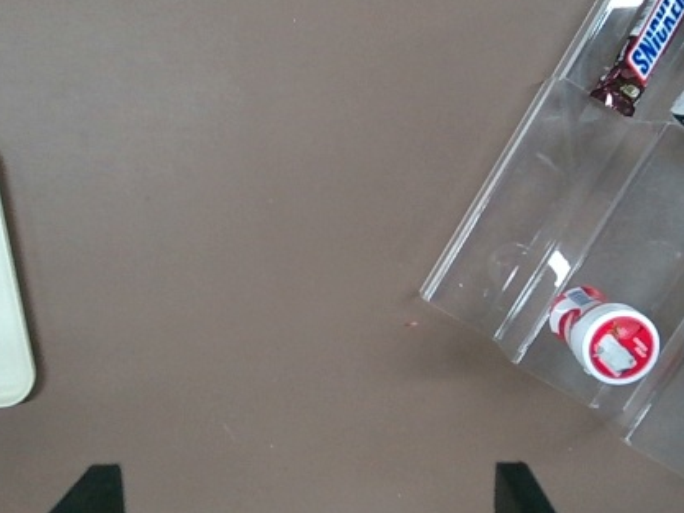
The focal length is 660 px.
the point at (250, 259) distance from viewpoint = 0.62 m
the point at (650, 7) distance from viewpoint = 0.50 m
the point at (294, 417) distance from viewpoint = 0.64 m
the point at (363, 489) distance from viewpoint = 0.65 m
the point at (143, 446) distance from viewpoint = 0.65 m
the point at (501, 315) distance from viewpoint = 0.61 m
